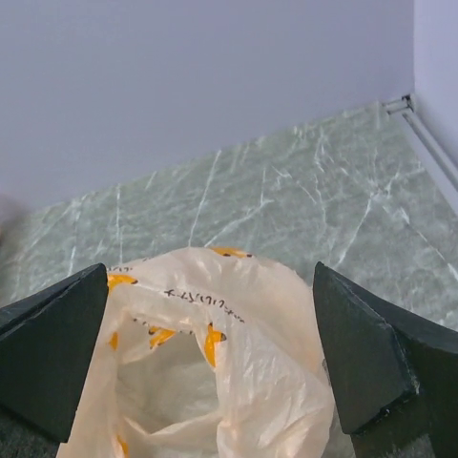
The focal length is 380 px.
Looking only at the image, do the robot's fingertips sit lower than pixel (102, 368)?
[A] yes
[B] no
B

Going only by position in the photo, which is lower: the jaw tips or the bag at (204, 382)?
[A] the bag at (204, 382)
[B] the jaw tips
A

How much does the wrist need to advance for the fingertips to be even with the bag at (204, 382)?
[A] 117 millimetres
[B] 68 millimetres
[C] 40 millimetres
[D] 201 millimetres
B

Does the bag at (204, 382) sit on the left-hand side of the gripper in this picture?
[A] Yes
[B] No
A

